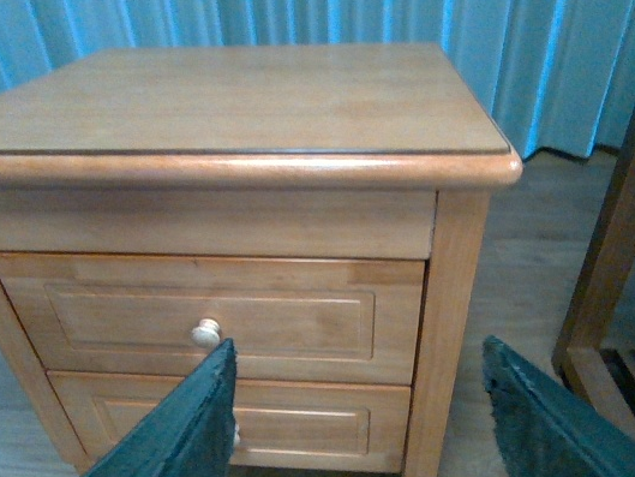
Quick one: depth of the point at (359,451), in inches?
20 inches from the camera.

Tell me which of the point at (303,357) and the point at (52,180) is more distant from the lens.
Looks like the point at (303,357).

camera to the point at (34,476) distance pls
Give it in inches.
26 inches.

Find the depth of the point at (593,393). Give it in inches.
It's about 27 inches away.

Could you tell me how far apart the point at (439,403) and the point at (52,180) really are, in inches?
approx 15 inches

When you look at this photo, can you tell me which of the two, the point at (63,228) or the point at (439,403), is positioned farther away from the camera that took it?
Looks like the point at (439,403).

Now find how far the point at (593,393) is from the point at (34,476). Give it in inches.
Approximately 32 inches.

